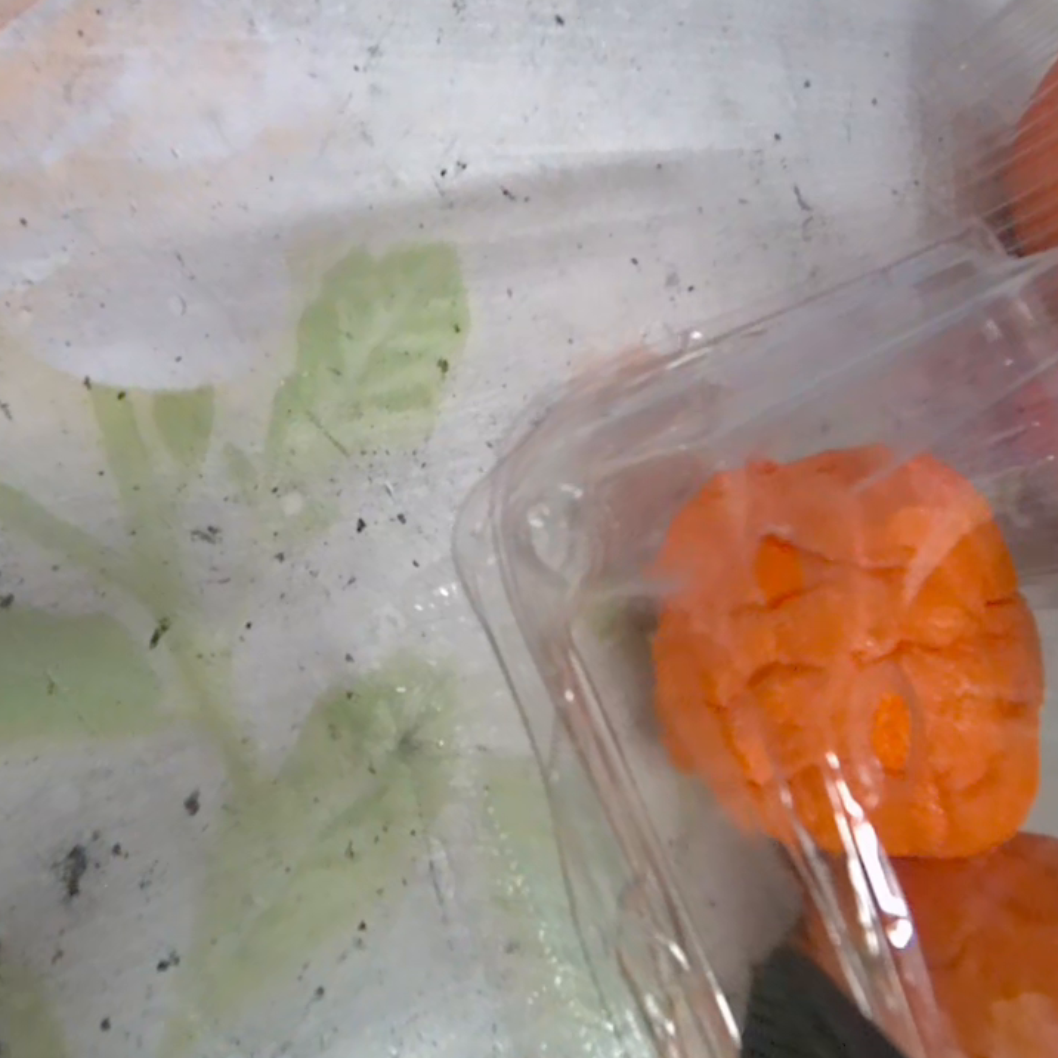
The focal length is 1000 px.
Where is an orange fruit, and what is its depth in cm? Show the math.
Position in the image: (841, 652)
Edge pixels: (652, 651), (1039, 651)
Span in pixels = 1039 - 652 = 387 px
True span ≈ 6.2 cm
Depth = focal length · true span / span in pixels = 1000 · 6.2 / 387 = 16.0 cm
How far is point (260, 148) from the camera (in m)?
0.163
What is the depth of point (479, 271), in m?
0.179
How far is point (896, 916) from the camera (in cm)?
15.1
